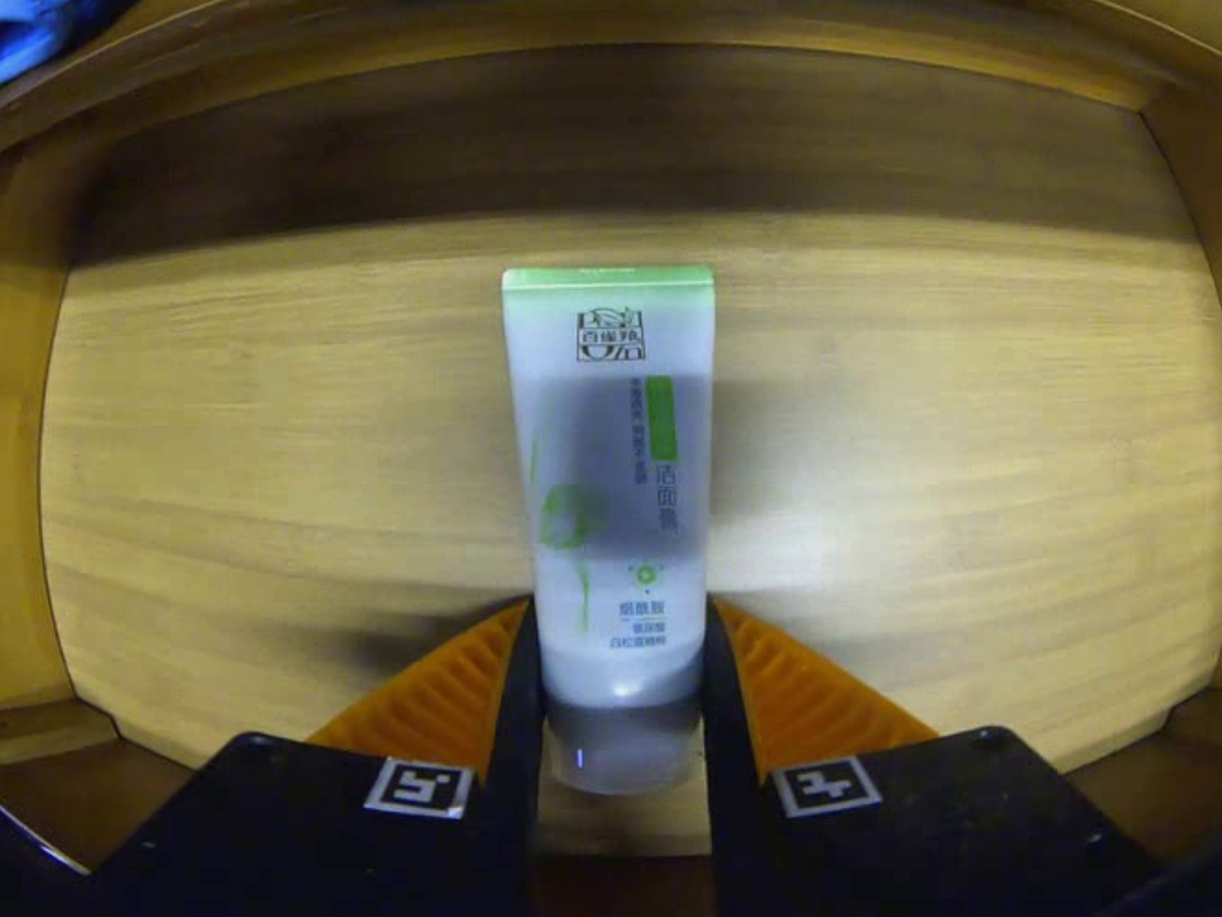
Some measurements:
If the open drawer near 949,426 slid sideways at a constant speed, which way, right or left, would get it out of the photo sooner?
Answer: Right.
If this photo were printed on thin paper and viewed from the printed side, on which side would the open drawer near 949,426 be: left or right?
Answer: Right.
